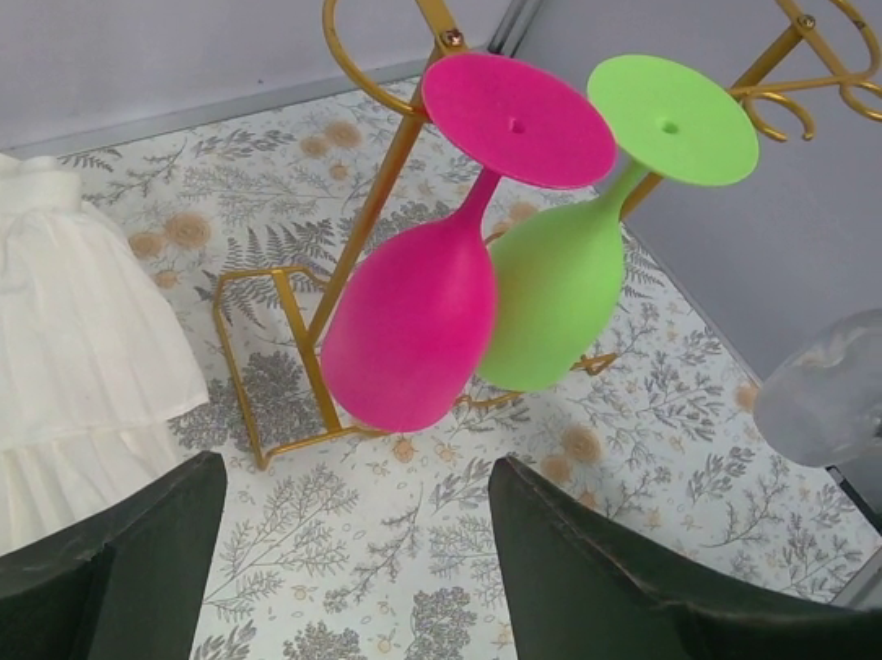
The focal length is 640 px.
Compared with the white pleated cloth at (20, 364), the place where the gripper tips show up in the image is lower.
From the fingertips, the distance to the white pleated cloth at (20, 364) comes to 14 inches.
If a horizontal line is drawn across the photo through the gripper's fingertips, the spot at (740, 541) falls below it.
